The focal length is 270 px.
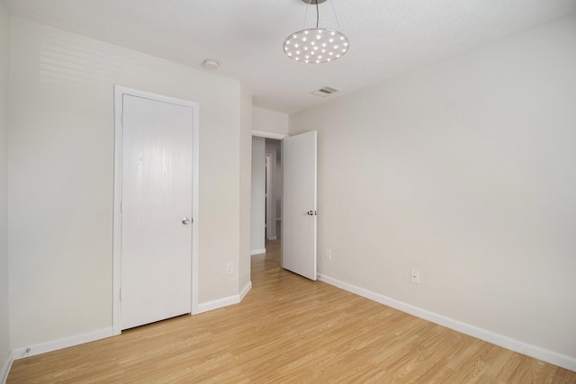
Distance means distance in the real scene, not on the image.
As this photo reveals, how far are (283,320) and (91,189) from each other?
2.08 m

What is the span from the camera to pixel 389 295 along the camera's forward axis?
10.0 ft

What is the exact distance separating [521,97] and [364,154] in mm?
1524

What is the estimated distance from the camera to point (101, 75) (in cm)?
233

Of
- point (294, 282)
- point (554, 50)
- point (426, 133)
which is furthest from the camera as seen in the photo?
point (294, 282)

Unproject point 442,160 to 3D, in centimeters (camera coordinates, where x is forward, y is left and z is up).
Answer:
(261, -147, 30)

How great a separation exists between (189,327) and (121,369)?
2.14 ft

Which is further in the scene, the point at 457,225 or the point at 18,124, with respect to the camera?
the point at 457,225

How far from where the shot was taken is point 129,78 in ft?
8.07

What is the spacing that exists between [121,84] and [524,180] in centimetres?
343

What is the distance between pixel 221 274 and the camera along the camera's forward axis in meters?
3.00

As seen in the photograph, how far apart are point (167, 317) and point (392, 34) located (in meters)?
3.21

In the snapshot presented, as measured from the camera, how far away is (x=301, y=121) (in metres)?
4.22

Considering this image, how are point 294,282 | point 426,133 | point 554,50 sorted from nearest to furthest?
point 554,50
point 426,133
point 294,282

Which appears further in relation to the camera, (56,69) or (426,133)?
(426,133)

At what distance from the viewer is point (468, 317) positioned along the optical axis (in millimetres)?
2422

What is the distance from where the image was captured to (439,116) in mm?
2635

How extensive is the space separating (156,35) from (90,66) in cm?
62

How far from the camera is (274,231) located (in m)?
7.00

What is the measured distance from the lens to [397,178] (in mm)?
2990

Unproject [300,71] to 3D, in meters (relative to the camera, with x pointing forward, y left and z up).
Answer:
(2.86, -0.13, 1.26)

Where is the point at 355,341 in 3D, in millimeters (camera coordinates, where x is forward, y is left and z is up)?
(2299, -563, -1254)
